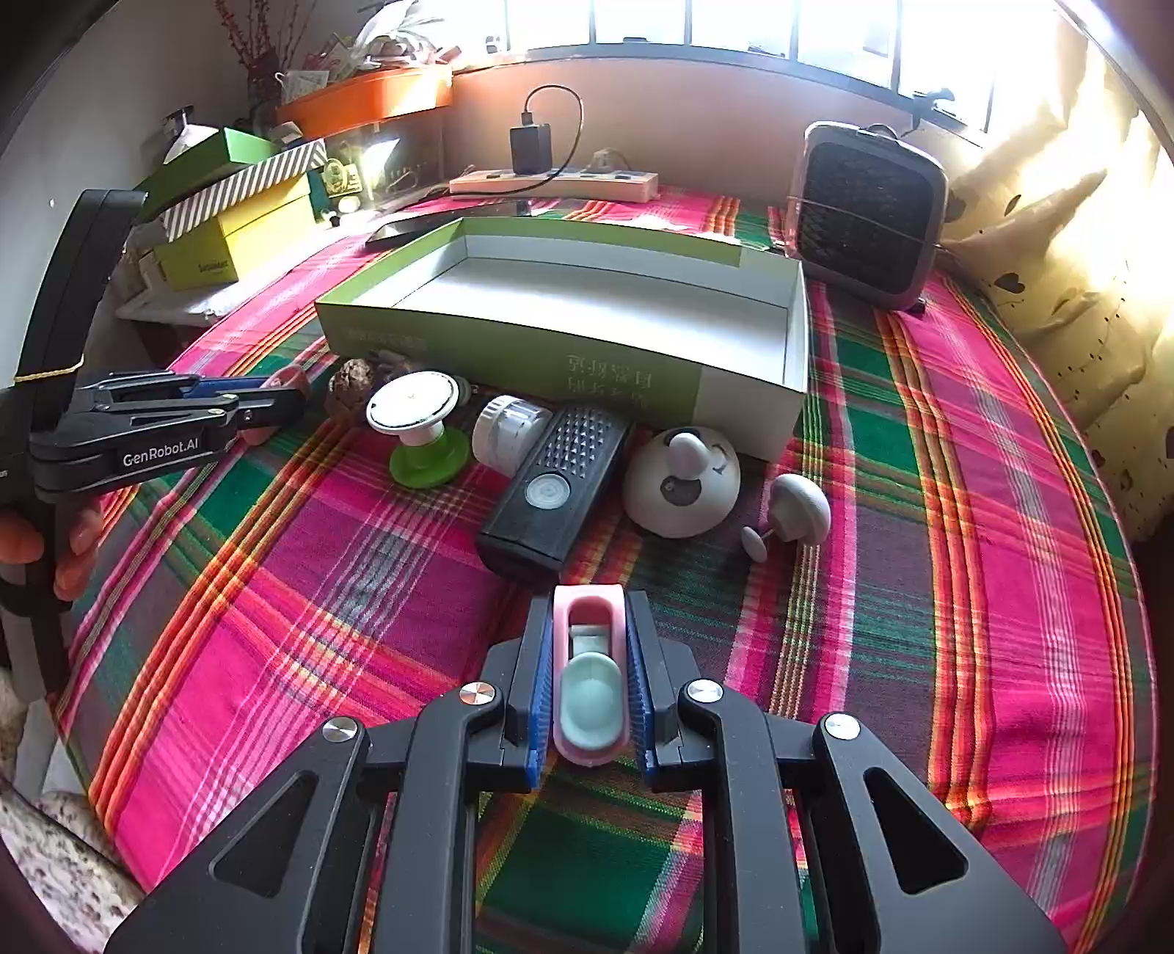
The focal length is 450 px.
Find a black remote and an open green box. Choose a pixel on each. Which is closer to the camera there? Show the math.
Black remote: at (551, 485), depth: about 13.2 cm
Open green box: at (514, 353), depth: about 17.4 cm
Comparison: 13.2 < 17.4
Closer to the camera: black remote
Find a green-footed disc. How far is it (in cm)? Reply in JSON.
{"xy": [419, 419], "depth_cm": 13.9}
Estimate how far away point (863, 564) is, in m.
0.14
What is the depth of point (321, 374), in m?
0.22
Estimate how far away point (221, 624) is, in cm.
12.1
